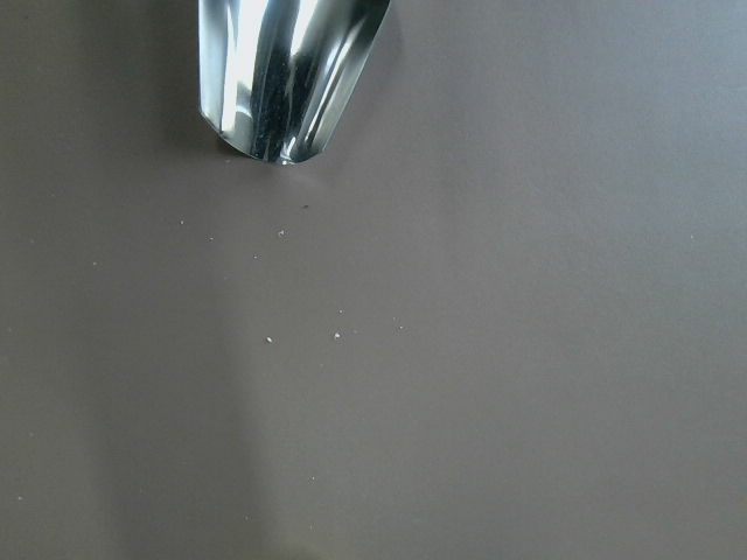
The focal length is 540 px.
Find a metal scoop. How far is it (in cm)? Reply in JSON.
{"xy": [281, 61], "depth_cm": 28.6}
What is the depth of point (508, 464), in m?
0.335
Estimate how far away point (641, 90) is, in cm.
32.1
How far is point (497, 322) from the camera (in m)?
0.327
